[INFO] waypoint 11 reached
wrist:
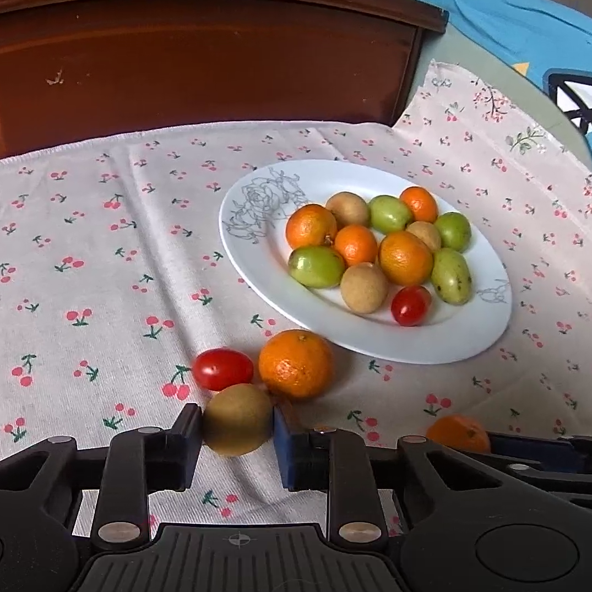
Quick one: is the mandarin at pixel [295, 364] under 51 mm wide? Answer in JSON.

{"estimate": true}

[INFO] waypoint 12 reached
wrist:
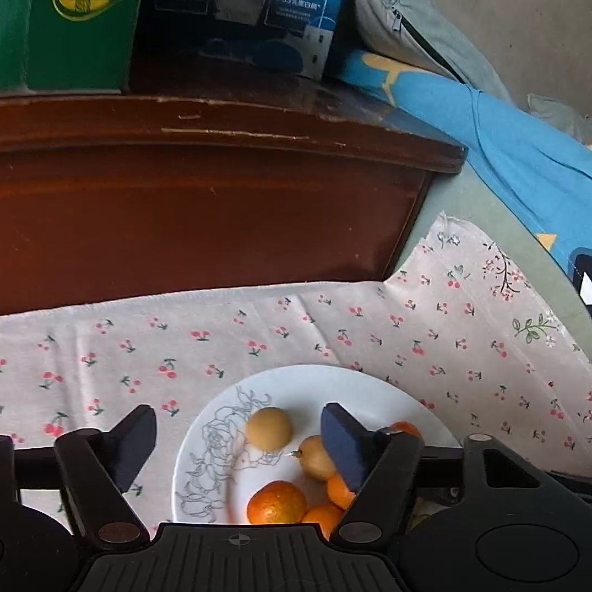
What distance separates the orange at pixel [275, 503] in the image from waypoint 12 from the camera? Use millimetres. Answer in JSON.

{"estimate_mm": 193}

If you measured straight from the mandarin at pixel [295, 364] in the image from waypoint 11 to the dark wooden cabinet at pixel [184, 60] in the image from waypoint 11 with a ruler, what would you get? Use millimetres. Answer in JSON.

{"estimate_mm": 287}

